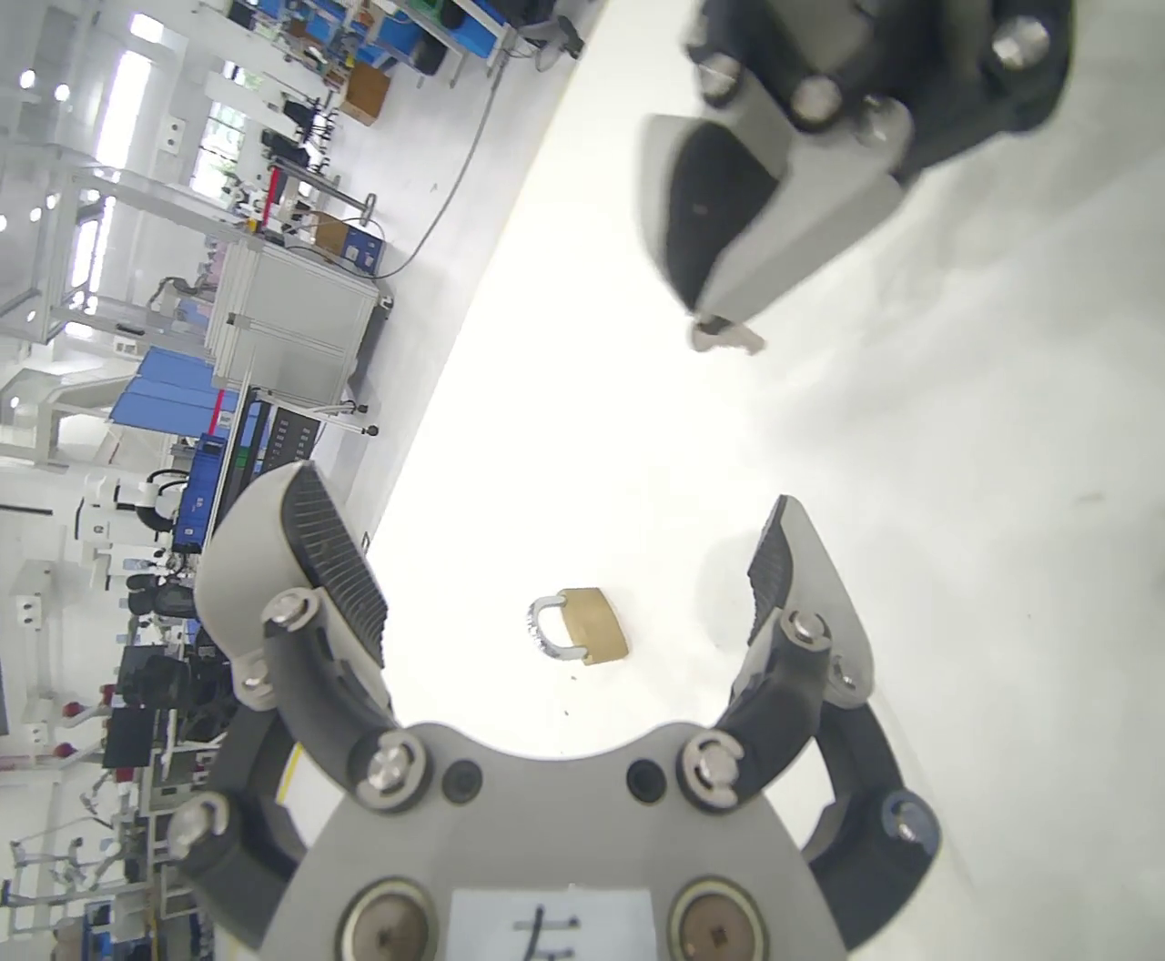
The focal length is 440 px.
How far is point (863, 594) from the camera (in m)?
0.178
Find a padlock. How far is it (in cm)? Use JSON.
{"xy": [592, 629], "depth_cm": 25.2}
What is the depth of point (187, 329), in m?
2.452
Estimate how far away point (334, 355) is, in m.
2.794
